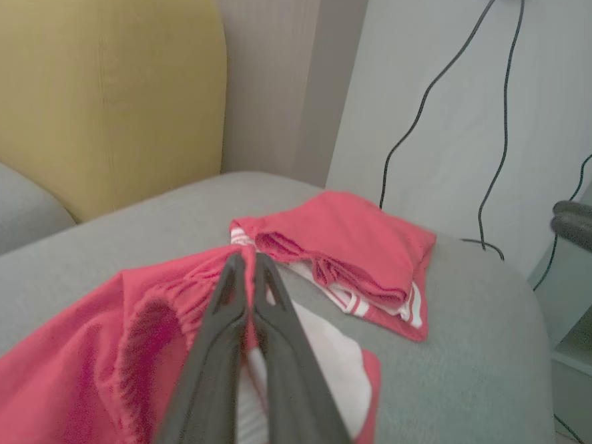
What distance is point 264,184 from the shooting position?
0.562m

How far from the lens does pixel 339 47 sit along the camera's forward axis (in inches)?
26.73

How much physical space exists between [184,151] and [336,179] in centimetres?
45.2

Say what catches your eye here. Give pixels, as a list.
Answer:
- gathered waistband (155, 314)

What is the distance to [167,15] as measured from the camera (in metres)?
0.467

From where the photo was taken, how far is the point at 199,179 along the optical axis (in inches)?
25.83

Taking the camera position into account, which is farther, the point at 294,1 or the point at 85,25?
the point at 294,1

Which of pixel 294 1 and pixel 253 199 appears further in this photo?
pixel 294 1

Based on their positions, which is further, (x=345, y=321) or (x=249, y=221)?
(x=249, y=221)

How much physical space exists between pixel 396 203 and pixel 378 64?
32.7 cm

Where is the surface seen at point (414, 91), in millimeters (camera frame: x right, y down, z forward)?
(252, -283, 754)

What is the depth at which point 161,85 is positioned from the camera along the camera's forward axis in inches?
19.36

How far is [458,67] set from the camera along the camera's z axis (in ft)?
2.315

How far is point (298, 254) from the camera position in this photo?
0.316 m

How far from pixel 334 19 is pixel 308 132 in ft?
0.674

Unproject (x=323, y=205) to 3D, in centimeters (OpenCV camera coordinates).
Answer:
(3.2, -2.0, 41.4)

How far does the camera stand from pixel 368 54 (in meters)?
0.763

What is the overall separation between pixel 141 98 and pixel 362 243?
385mm
